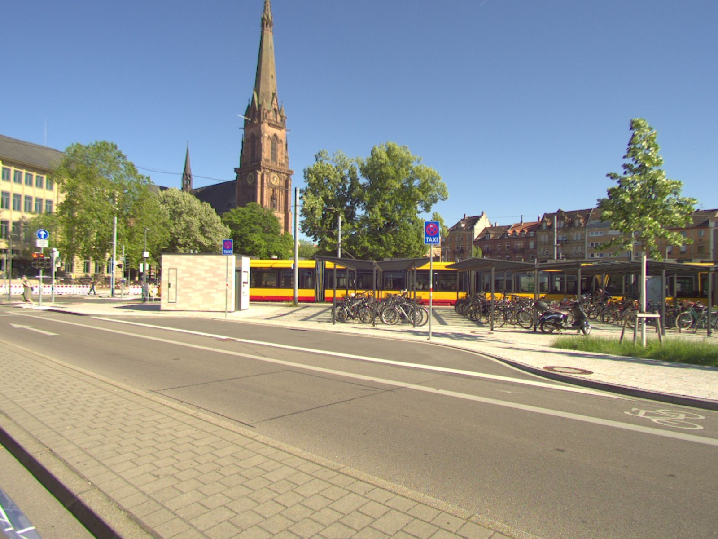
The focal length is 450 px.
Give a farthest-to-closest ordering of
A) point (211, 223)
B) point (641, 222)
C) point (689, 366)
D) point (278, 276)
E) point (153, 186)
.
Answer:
point (211, 223)
point (153, 186)
point (278, 276)
point (641, 222)
point (689, 366)

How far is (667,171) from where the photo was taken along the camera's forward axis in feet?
38.5

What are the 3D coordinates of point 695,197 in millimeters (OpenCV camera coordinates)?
(7838, -1626, 10704)

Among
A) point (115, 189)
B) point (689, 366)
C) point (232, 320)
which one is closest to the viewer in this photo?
point (689, 366)

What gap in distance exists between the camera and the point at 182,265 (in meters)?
22.1

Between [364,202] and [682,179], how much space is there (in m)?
52.2

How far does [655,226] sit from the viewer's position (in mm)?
10839

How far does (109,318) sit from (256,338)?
10215 millimetres

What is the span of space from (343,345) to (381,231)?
51.1 metres

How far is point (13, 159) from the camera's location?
226 ft

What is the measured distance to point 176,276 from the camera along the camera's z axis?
72.4 feet

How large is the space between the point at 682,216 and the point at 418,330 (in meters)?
8.18

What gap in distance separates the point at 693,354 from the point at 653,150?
5033mm

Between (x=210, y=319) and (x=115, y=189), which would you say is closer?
(x=210, y=319)

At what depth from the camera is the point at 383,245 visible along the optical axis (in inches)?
2368

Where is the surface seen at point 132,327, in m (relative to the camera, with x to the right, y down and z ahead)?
(-7.96, 1.97, 15.44)

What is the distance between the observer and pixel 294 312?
23.9m

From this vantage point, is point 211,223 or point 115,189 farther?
point 211,223

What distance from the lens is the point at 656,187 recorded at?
11.0 meters

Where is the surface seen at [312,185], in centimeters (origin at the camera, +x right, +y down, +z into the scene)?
(-667, -1158, 6357)

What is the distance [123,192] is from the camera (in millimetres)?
64129

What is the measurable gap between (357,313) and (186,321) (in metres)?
6.84

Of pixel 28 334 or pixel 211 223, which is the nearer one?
pixel 28 334
